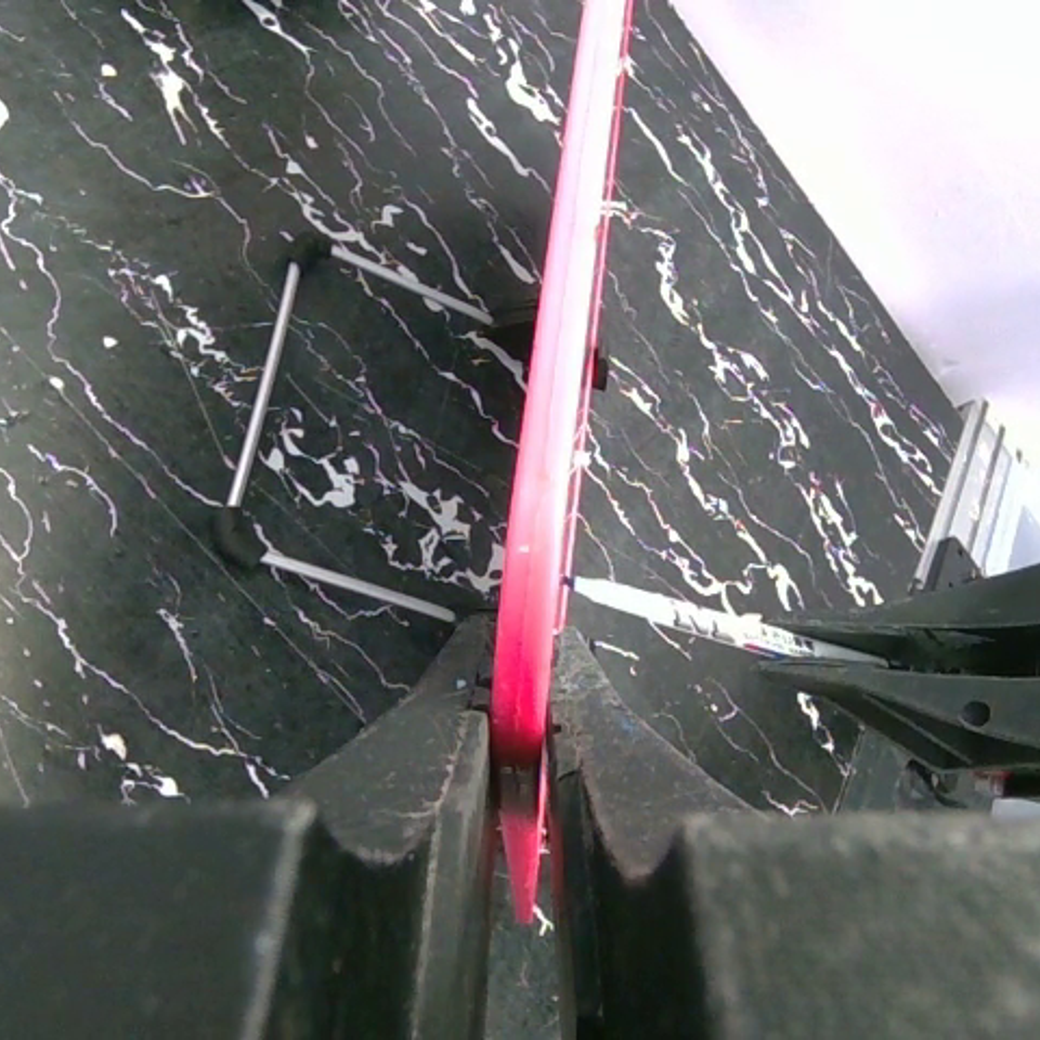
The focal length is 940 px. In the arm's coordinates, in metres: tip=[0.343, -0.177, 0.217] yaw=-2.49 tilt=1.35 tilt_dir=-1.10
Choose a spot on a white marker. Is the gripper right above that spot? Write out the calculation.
White marker: pixel (757, 640)
Where the gripper would land: (123, 787)
Error right in the picture ≈ 0.180 m
Error up in the picture ≈ 0.055 m
Picture right, in the arm's axes = (cos(yaw), sin(yaw)) = (cos(-2.49), sin(-2.49)) = (-0.795, -0.606)
Picture up, in the arm's axes = (-sin(yaw), cos(yaw)) = (0.606, -0.795)
Move = error right × picture right + error up × picture up = 0.180 × (-0.795, -0.606) + 0.055 × (0.606, -0.795) = (-0.110, -0.153) m
New position = tip + move = (0.343, -0.177) + (-0.110, -0.153) = (0.233, -0.330) m
Length of the move = √((-0.110)² + (-0.153)²) = 0.188 m
Lined up (within 0.02 m)? 0.188 ≥ 0.02, so no
